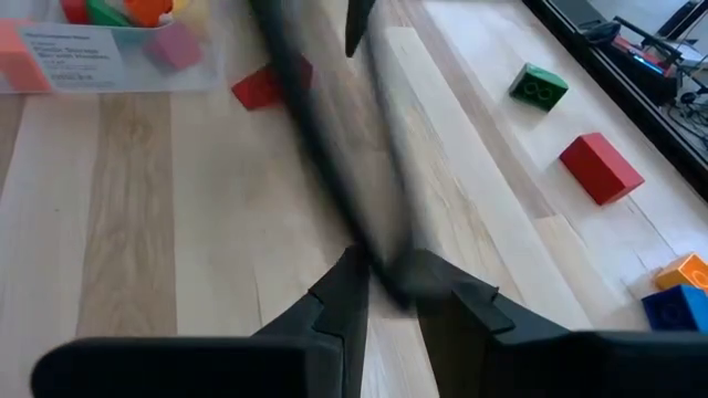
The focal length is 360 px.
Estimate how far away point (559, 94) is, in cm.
37.6
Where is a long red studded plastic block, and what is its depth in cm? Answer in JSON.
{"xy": [608, 177], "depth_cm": 31.2}
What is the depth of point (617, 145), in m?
0.387
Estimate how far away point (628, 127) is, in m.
0.414
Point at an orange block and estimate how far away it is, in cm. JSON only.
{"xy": [687, 271], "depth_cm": 27.1}
